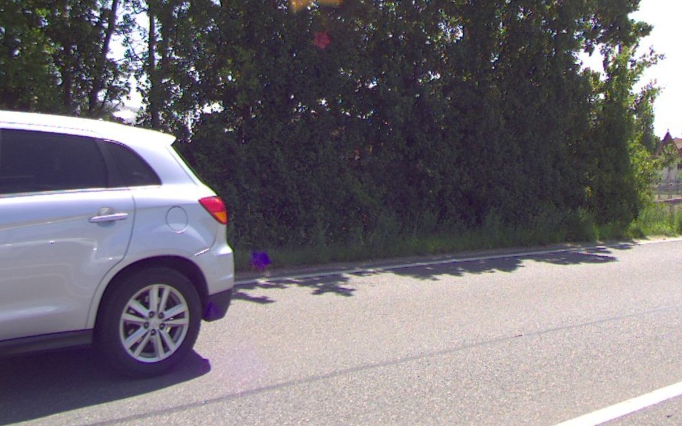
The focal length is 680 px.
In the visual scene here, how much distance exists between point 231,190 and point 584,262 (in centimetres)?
635

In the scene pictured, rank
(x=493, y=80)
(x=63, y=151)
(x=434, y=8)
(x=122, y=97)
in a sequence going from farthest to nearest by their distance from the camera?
(x=493, y=80)
(x=434, y=8)
(x=122, y=97)
(x=63, y=151)

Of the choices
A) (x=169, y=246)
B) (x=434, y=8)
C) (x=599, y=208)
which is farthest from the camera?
(x=599, y=208)

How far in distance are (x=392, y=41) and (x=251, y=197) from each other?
8.19 meters

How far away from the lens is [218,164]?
4.58 metres

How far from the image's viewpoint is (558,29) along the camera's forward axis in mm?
14534

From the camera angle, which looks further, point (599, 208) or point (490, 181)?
point (599, 208)

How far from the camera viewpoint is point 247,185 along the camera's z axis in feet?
15.5

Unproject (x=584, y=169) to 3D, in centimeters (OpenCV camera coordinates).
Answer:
(547, -97, 1578)

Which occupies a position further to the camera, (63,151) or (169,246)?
(169,246)

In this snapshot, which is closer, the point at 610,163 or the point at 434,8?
the point at 434,8

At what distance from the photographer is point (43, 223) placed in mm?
3758

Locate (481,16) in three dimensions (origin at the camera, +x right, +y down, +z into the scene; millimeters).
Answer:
(2943, -3964, 14204)

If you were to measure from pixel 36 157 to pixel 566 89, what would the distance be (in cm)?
1314

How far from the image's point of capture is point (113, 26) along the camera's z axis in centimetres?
876

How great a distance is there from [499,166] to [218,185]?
10.2m

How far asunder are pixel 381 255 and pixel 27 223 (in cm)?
593

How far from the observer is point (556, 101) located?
15166 mm

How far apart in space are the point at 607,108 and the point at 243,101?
1046 centimetres

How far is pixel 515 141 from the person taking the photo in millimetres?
14590

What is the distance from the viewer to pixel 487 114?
13425mm

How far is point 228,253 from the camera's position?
4904 mm

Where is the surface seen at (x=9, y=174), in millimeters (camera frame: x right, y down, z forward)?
(-2014, -222, 3986)
